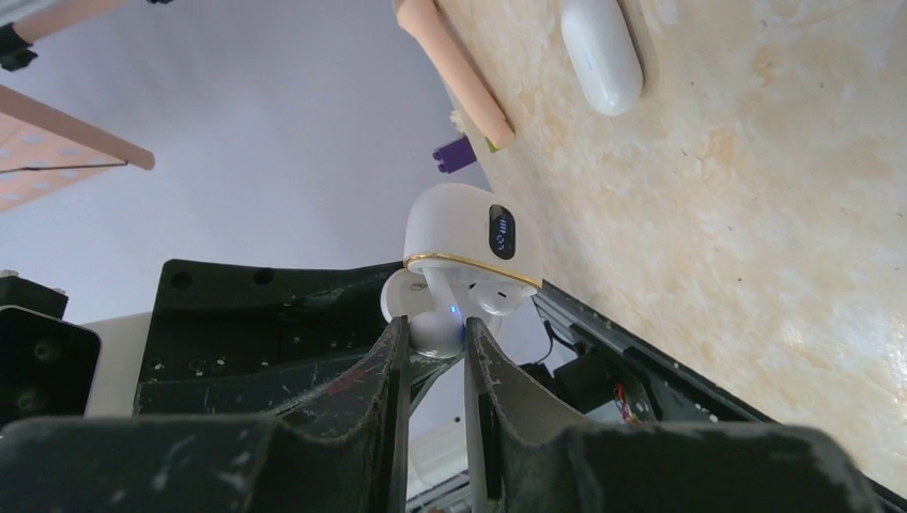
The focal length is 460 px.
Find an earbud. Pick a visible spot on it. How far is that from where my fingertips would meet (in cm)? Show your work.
Where the fingertips would meet: at (441, 323), depth ≈ 14.9 cm
Earbud: at (435, 326), depth ≈ 13.9 cm
Forward = object depth − fingertip depth = 13.9 − 14.9 = -1.0 cm
Right of the fingertips ≈ -0.1 cm
Down from the fingertips ≈ 0.0 cm
Total distance = √(forward² + right² + down²) = √((-1.0)² + (-0.1)² + 0.0²) = 1.0 cm
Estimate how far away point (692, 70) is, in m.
0.21
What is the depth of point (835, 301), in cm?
19.4
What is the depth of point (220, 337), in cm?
19.3
